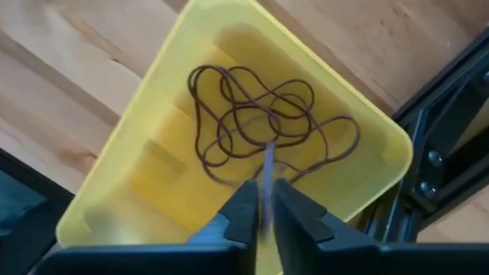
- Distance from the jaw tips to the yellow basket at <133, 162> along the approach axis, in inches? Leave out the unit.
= 3.9
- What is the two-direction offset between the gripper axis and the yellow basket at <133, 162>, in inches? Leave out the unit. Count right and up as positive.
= [-3.9, -1.3]
